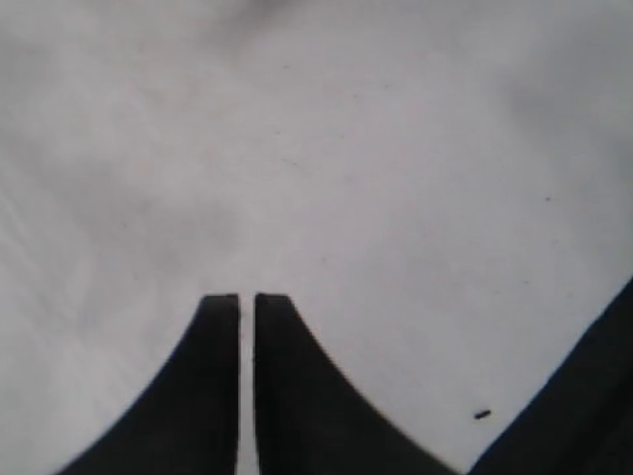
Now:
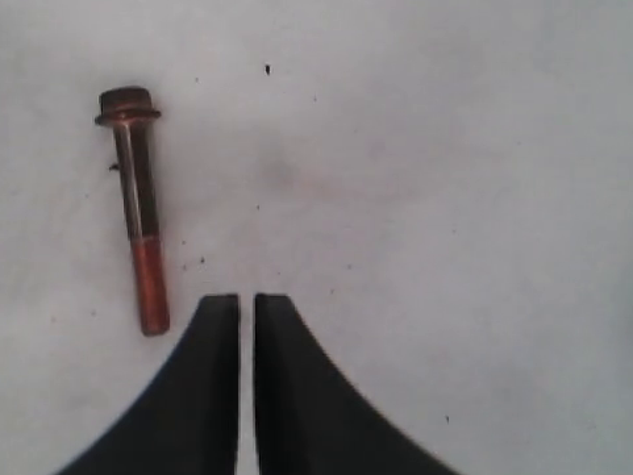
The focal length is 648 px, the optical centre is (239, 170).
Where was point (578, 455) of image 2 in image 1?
[463, 179]
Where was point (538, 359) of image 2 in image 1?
[449, 116]
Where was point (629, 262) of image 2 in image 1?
[521, 91]
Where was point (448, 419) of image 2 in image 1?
[382, 121]
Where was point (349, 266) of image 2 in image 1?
[343, 18]
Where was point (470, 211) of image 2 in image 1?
[425, 22]
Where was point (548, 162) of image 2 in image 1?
[480, 18]
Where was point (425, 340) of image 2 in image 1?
[379, 74]
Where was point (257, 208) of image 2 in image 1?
out of view
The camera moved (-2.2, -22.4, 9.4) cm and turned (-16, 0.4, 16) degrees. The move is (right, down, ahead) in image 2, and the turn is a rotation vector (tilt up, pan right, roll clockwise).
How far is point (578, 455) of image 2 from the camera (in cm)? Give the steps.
In image 1: (463, 179)
Lens distortion: small
With the camera's turn undone = (463, 179) rotated by (16, -0.4, -16) degrees = (436, -69)
Shift in y = -69 - 455 = -524 px
Pixels from centre = -69 - 170 = -239 px
Depth = (focal length · move down - pixels from centre · move ahead) / shift = (648 · (-22.4) - (-239) · 9.4) / (-524) = (-14515.2 - (-2246.6)) / (-524) = -12268.6 / (-524) = 23.4 cm
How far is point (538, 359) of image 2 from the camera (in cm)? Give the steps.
In image 1: (449, 116)
Lens distortion: small
With the camera's turn undone = (449, 116) rotated by (16, -0.4, -16) degrees = (409, -135)
Shift in y = -135 - 359 = -494 px
Pixels from centre = -135 - 170 = -305 px
Depth = (focal length · move down - pixels from centre · move ahead) / shift = (648 · (-22.4) - (-305) · 9.4) / (-494) = (-14515.2 - (-2867)) / (-494) = -11648.2 / (-494) = 23.6 cm
